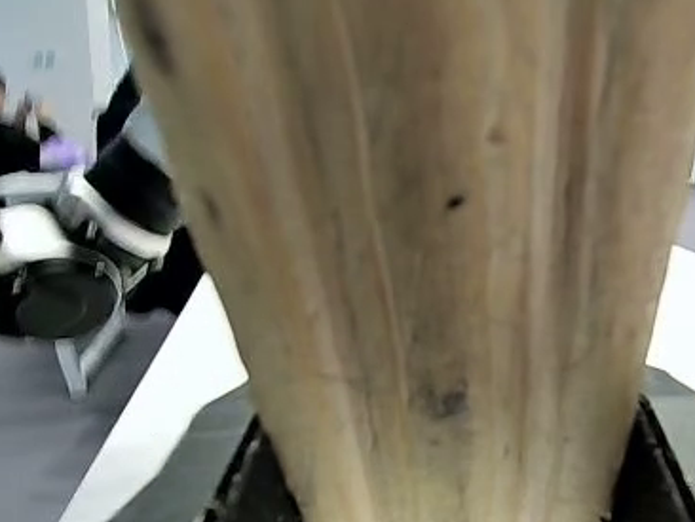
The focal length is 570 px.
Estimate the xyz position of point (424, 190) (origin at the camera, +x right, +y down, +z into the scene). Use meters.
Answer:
(0.007, -0.006, 0.052)

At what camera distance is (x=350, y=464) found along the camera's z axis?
6.5 cm

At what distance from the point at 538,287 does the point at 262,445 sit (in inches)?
1.50

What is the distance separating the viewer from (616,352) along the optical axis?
0.057m

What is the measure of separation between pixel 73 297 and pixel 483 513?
37.8 centimetres

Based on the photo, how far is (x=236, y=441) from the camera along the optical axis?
0.227ft

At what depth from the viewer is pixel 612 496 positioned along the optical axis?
69mm

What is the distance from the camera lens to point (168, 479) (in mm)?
67

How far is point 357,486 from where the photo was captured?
66 mm

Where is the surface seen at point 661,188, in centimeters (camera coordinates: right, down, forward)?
(3.0, -0.7, 5.3)

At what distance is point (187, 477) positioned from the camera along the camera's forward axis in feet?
0.217

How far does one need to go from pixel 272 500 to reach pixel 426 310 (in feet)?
0.111

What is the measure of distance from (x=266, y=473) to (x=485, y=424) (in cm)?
2.8

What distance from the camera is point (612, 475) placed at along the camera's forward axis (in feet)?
0.220

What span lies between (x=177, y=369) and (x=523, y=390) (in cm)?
52.7

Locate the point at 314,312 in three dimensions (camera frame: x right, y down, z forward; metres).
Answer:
(-0.003, 0.005, 0.059)

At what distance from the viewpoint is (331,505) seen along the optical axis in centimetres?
7.0
